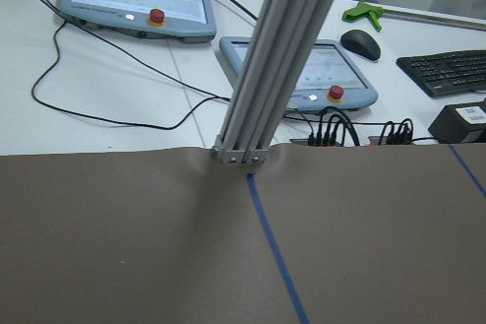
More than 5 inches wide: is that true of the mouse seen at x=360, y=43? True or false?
False
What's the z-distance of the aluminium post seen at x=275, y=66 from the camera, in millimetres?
About 495 millimetres
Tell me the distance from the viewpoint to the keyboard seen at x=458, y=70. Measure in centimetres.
About 121.1 centimetres
